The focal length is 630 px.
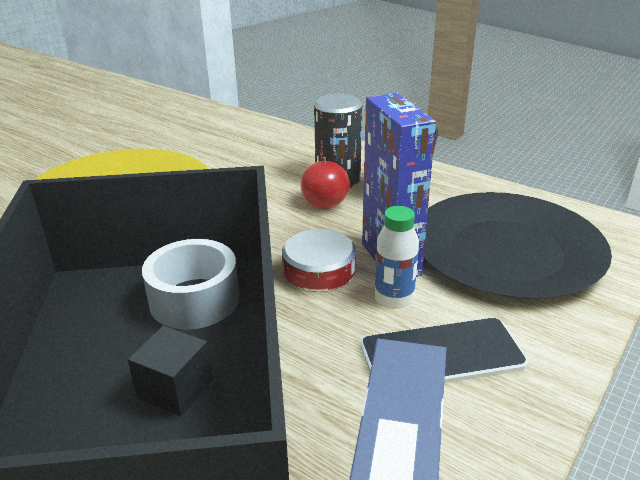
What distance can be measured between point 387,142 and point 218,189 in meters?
0.20

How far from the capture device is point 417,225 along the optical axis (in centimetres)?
68.5

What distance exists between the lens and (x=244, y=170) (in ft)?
2.28

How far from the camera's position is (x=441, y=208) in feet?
2.70

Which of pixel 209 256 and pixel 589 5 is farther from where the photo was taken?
pixel 589 5

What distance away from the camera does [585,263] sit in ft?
2.38

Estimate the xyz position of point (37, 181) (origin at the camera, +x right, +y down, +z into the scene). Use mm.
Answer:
(-305, -63, 680)

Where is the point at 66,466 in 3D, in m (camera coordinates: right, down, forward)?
(-0.153, 0.136, 0.380)

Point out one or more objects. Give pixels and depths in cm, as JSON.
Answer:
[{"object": "can", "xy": [339, 132], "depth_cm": 85.1}]

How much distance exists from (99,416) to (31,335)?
148 millimetres

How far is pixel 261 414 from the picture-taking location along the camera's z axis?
55.6cm

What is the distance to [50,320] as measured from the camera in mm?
667

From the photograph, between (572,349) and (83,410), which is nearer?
(83,410)

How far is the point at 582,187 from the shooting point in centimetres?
234.6

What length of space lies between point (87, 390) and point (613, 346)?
509 mm

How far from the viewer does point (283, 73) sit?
348.0 cm

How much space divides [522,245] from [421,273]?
0.14m

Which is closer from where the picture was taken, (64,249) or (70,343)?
(70,343)
